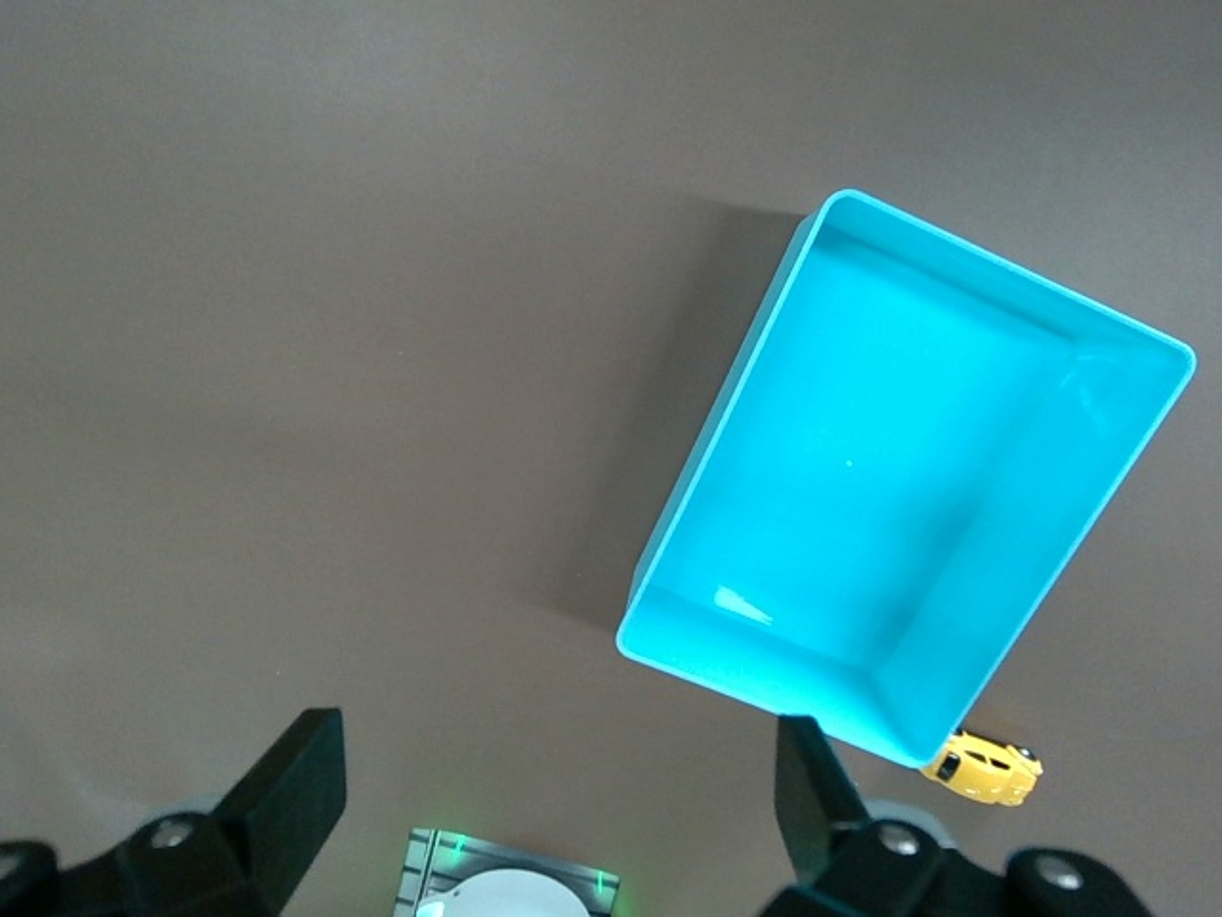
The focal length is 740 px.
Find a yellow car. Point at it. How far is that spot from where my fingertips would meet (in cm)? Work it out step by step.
Where the fingertips would meet: pixel (566, 730), depth ≈ 16.4 cm
Yellow car: pixel (982, 768), depth ≈ 59.2 cm
Ahead = object depth - fingertip depth = 59.2 - 16.4 = 42.8 cm
Right of the fingertips ≈ 30.7 cm
Down from the fingertips ≈ 18.9 cm
Distance = √(ahead² + right² + down²) = √(42.8² + 30.7² + 18.9²) = 56.0 cm
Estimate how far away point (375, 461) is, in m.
0.570
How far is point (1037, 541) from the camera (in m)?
0.487
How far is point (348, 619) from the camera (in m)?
0.612
